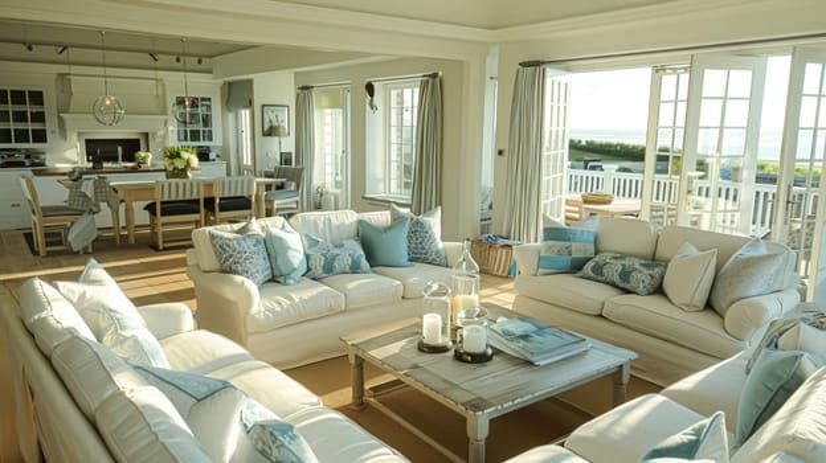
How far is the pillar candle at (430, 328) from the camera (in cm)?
311.5
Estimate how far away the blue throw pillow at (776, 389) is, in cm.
201.4
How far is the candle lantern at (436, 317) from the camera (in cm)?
314.5
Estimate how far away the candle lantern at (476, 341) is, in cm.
297.9
